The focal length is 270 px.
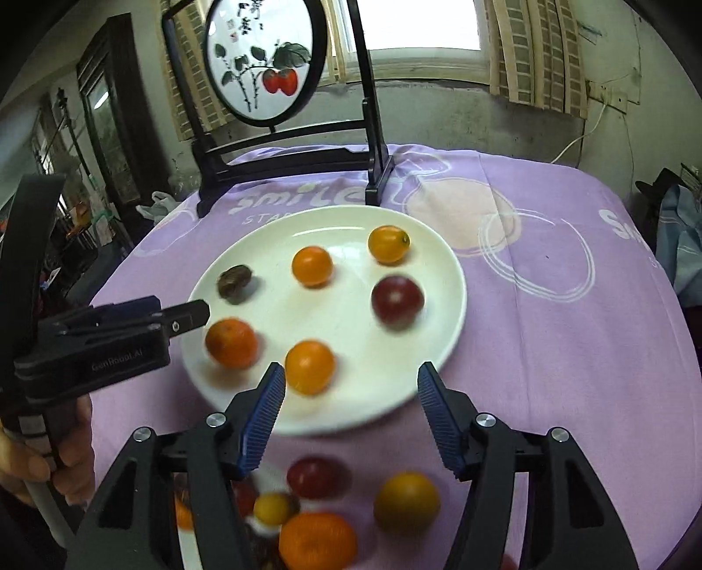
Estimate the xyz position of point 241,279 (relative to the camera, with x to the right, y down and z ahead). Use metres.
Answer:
(-0.110, -0.019, 0.252)

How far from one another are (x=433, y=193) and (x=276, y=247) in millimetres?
221

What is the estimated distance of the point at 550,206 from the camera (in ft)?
0.936

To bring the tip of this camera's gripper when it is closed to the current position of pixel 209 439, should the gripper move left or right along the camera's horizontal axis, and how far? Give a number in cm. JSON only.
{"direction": "left", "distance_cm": 4.3}

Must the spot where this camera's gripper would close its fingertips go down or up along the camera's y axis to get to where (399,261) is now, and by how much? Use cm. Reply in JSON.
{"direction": "up", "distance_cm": 7.3}

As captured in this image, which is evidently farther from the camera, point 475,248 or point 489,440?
point 475,248

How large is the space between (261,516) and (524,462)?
0.151 m

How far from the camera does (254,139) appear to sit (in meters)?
0.387

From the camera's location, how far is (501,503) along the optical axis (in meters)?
0.042

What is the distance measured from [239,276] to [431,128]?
915 mm

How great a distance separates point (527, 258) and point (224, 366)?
30.3cm

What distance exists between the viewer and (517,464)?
61 mm

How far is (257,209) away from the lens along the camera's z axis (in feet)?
1.280

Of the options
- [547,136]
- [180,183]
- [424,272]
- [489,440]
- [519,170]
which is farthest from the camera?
[180,183]

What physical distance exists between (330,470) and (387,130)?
1048 mm

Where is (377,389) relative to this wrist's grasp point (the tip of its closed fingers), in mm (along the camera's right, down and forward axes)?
(16, 26, 51)

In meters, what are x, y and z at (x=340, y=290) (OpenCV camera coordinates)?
(-0.011, -0.008, 0.256)

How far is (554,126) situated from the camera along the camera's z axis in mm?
608

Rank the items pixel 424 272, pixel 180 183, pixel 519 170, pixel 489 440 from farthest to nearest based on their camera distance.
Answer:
1. pixel 180 183
2. pixel 519 170
3. pixel 424 272
4. pixel 489 440

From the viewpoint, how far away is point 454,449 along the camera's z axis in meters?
0.070

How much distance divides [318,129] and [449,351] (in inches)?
14.41

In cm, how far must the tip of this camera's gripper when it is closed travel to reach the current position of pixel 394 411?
7.0

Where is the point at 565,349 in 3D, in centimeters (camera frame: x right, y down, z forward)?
(17.8, 4.2, 17.1)

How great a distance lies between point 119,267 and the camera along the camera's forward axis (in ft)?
1.231

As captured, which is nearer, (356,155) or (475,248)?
(475,248)

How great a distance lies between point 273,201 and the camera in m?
0.407

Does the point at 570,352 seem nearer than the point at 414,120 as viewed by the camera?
Yes
